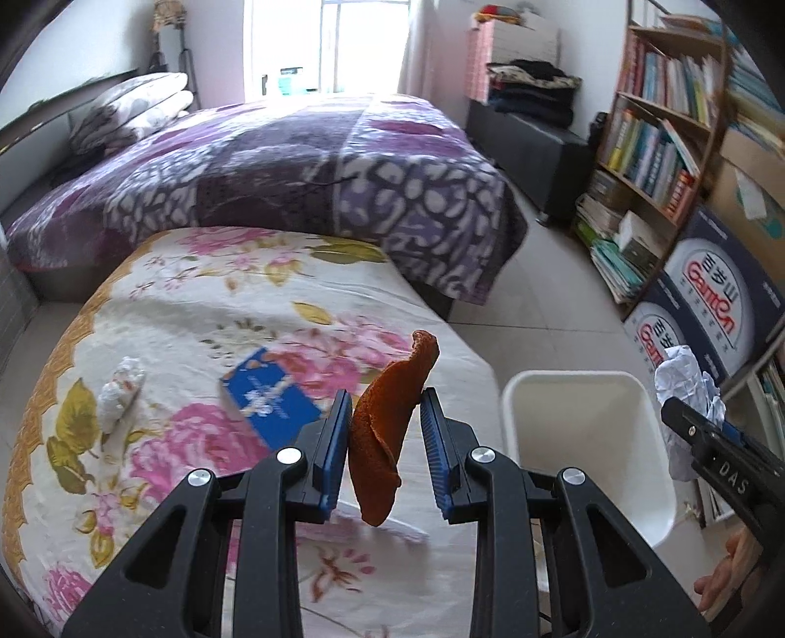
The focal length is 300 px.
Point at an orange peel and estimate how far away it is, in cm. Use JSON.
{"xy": [388, 432], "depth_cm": 10.5}
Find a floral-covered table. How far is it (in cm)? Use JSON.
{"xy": [196, 305], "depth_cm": 31.0}
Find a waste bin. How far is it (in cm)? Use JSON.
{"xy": [584, 442], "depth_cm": 37.0}
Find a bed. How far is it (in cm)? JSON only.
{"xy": [295, 167], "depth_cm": 42.9}
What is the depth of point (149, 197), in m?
0.42
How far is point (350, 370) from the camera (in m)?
0.28
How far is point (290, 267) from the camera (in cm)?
37.1
